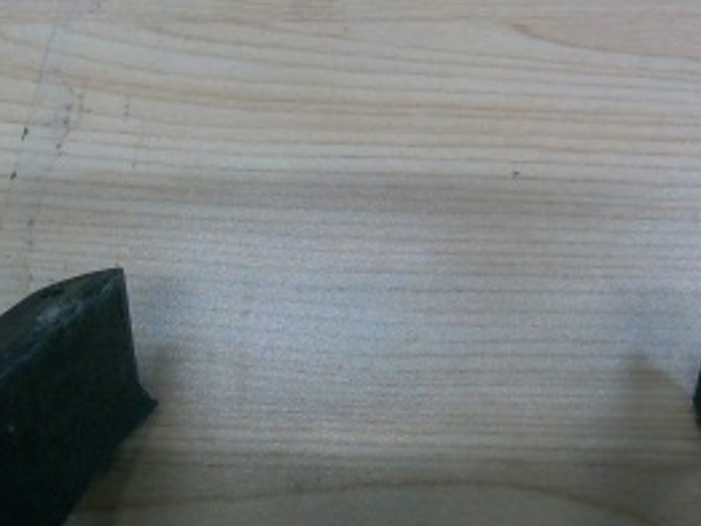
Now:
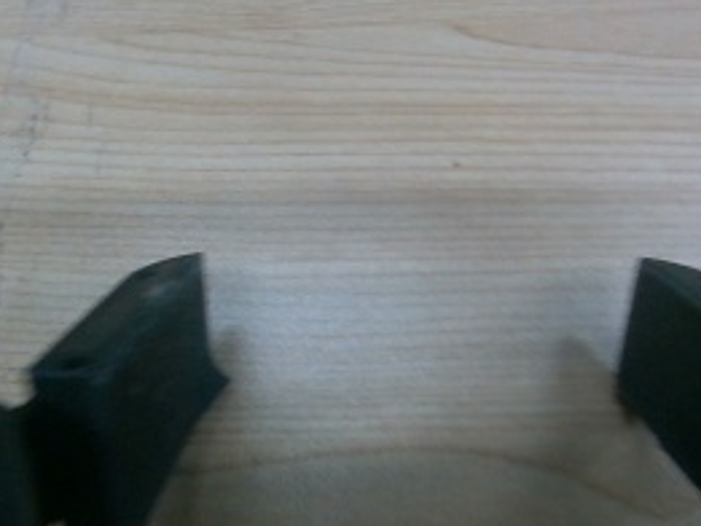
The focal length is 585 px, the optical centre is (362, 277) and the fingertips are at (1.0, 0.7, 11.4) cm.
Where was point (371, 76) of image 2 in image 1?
[425, 75]
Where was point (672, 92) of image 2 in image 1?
out of view
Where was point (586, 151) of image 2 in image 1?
[655, 164]
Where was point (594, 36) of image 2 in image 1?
[664, 40]
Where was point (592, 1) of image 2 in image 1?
[661, 2]
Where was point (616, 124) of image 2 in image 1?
[688, 136]
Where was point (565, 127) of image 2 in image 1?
[632, 137]
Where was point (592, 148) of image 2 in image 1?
[662, 161]
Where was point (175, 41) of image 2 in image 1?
[218, 31]
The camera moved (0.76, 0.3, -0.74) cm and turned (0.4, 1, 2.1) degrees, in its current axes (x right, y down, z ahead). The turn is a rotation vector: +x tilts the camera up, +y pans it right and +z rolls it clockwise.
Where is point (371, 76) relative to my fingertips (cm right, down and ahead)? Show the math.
In image 1: (425, 75)
Lens distortion: small
Corrected for the turn = (425, 75) rotated by (-0.4, -1, -2.1) degrees = (407, 78)
Shift in x = 407 - 371 = 36 px
Pixels from centre = 407 - 362 = 45 px
Depth = (focal length * move right - pixels from centre * move ahead) / shift = (585 * 0.76 - 45 * (-0.74)) / 36 = (444.6 - (-33.3)) / 36 = 477.9 / 36 = 13.3 cm
Right of the camera = (x - centre x) * depth / focal length = (371 - 362) * 13.3 / 585 = 0.2 cm
Down from the camera = (y - centre y) * depth / focal length = (76 - 277) * 13.3 / 585 = -4.6 cm
From the fingertips = (right, down, depth) - fingertips = (0.2, -4.6, 13.3) - (1.0, 0.7, 11.4) = (-0.8, -5.3, 1.9) cm
Would closing now pinch that exact spot? no
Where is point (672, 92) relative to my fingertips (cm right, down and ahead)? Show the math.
In image 1: out of view, so can't triangulate
Estimated depth ~ 13.0 cm
Right of the camera = (x - centre x) * depth / focal length = (672 - 362) * 13.0 / 585 = 6.9 cm
Down from the camera = (y - centre y) * depth / focal length = (92 - 277) * 13.0 / 585 = -4.1 cm
From the fingertips = (right, down, depth) - fingertips = (6.9, -4.1, 13.0) - (1.0, 0.7, 11.4) = (5.9, -4.8, 1.6) cm
Would closing now pinch that exact spot? no
